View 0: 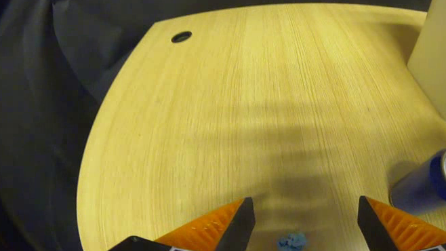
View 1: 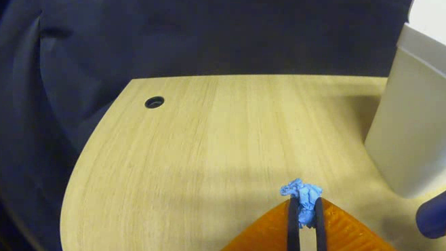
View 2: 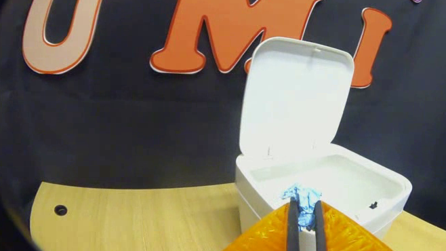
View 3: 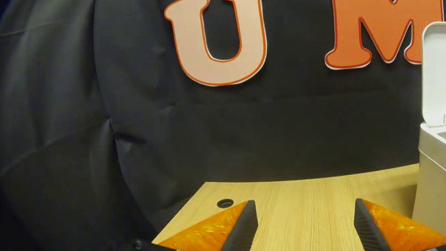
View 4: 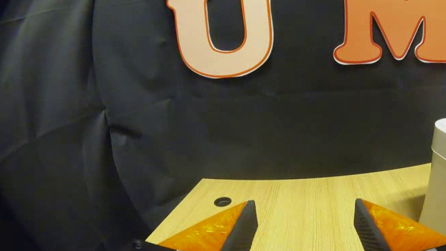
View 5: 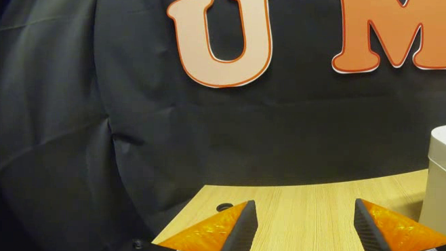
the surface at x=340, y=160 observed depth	53.1 cm.
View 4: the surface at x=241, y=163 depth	65.5 cm.
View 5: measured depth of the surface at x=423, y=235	5.8 cm.
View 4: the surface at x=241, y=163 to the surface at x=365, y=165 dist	37.5 cm.
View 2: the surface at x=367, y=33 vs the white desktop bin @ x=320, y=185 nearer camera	The white desktop bin @ x=320, y=185.
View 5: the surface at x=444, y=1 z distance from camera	22.2 cm.
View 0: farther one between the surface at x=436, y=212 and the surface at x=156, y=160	The surface at x=156, y=160.
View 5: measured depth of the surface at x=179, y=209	72.2 cm.
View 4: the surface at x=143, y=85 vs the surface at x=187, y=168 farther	The surface at x=187, y=168.
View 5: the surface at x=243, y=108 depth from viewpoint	55.7 cm.
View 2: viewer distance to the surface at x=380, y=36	48.0 cm.
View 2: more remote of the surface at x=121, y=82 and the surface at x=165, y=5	The surface at x=121, y=82.
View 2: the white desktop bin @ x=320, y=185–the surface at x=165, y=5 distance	49.6 cm.
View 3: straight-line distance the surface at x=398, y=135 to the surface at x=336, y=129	19.2 cm.
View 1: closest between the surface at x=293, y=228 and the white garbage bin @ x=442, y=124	The surface at x=293, y=228.
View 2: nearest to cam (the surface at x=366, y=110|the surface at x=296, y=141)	The surface at x=296, y=141.
